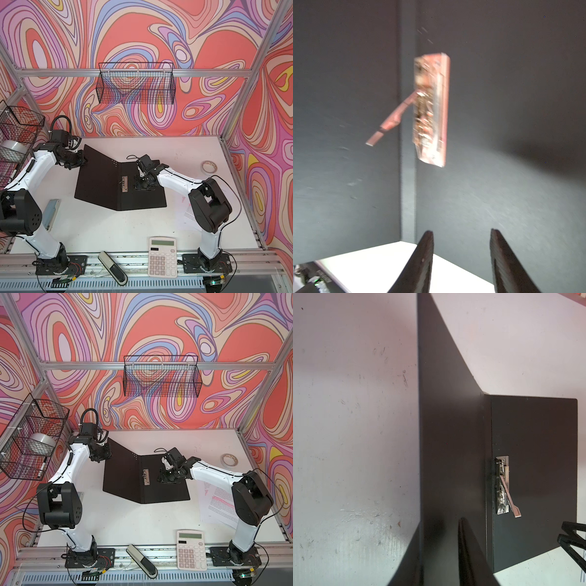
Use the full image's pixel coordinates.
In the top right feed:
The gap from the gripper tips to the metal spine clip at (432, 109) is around 112 mm.
